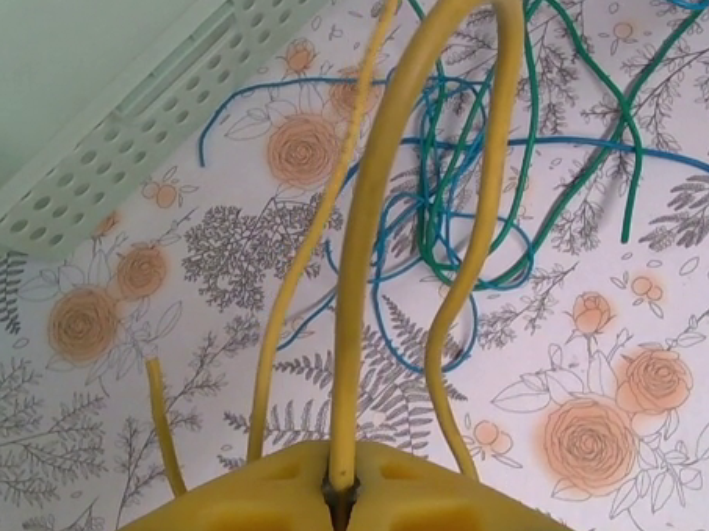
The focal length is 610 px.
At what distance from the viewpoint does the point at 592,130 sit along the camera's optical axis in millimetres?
301

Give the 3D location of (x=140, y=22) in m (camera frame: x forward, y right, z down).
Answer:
(0.345, -0.125, -0.142)

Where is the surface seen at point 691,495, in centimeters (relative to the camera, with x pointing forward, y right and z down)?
(26.4, 14.1, 9.7)

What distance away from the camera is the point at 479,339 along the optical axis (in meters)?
0.288

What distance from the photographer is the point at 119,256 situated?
31.9cm

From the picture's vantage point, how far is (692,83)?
29.9 cm

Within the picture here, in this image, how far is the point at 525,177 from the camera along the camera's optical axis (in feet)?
0.975

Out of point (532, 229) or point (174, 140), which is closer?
point (532, 229)

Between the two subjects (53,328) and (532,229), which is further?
(53,328)

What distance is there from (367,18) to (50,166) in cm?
18.4

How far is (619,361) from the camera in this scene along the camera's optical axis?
27.8cm

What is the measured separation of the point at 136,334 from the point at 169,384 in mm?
32

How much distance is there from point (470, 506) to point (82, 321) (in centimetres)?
28.9

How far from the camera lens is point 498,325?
11.33 inches

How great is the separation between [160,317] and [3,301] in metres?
0.092

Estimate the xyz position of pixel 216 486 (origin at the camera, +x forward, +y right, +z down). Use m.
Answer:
(0.076, -0.017, 0.028)

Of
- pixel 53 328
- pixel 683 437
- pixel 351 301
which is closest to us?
pixel 351 301

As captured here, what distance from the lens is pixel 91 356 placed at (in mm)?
310

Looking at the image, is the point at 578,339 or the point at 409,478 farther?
the point at 578,339

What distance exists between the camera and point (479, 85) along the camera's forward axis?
12.33 inches

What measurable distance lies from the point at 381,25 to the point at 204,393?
0.212m

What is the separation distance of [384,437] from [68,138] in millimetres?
190

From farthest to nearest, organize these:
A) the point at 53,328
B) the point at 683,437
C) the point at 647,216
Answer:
the point at 53,328 > the point at 647,216 > the point at 683,437
